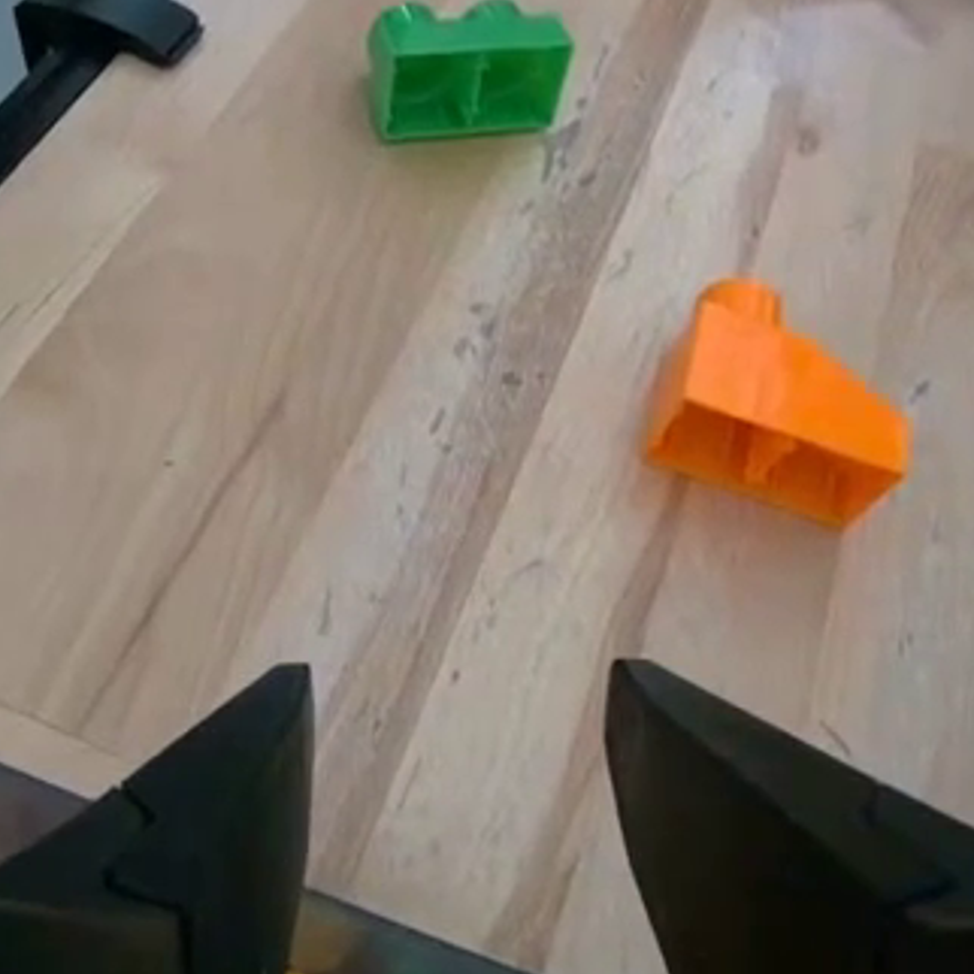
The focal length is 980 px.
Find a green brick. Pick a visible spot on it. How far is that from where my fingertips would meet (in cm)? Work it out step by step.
Where the fingertips would meet: pixel (457, 698), depth ≈ 10.9 cm
Green brick: pixel (467, 74), depth ≈ 32.5 cm
Ahead = object depth - fingertip depth = 32.5 - 10.9 = 21.6 cm
Right of the fingertips ≈ 2.4 cm
Down from the fingertips ≈ -17.1 cm
Distance = √(ahead² + right² + down²) = √(21.6² + 2.4² + (-17.1)²) = 27.7 cm
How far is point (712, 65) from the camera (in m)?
0.378
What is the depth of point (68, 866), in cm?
6.2
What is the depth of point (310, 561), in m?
0.261
